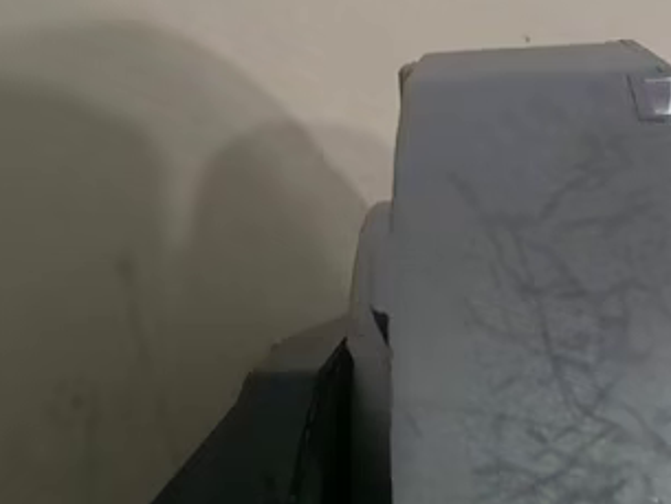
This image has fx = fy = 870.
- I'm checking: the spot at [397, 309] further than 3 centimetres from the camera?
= yep
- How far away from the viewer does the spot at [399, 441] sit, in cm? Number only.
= 6.9
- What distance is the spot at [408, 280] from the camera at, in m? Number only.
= 0.074
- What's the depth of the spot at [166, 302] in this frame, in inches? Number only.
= 4.6
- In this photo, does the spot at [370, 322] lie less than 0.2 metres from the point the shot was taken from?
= yep
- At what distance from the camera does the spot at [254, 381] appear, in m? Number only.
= 0.082
